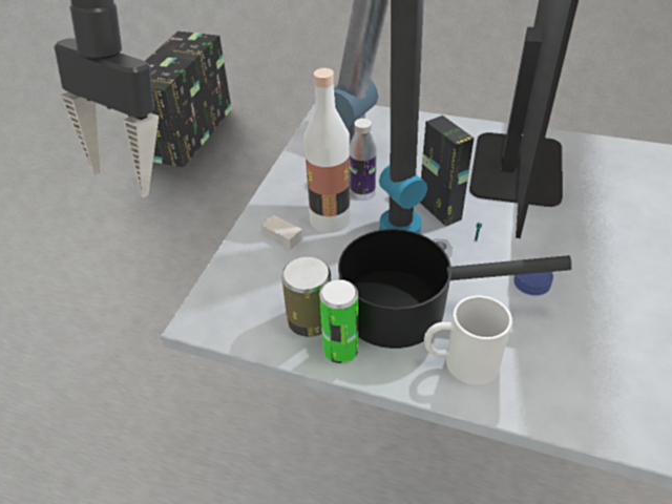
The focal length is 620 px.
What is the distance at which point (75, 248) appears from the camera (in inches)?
87.39

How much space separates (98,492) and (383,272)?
102.8cm

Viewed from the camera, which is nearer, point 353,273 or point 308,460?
point 353,273

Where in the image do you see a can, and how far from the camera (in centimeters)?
[305,294], 89.7 centimeters

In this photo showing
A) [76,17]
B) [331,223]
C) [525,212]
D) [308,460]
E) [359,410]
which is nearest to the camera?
[76,17]

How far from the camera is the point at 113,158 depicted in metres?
2.625

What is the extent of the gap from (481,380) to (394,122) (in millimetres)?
403

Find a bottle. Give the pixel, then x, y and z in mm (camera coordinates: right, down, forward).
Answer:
(362, 162), at (49, -165, 1144)

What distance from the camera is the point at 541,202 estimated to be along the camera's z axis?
1.174 meters

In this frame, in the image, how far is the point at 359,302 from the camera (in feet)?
2.968

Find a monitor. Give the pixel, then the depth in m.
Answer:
[488,152], 1.291 m

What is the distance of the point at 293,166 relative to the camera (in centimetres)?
129.6

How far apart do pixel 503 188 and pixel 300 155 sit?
420 mm

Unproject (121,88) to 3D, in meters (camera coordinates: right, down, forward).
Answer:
(-0.233, -0.178, 0.662)

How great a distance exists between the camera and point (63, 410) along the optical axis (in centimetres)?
173.2

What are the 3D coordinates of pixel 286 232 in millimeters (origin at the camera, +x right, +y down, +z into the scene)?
(-90, -35, 1110)

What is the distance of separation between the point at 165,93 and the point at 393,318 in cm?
173.8

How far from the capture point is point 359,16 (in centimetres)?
106.0

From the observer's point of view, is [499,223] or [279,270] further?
[499,223]

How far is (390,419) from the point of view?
169.4 centimetres
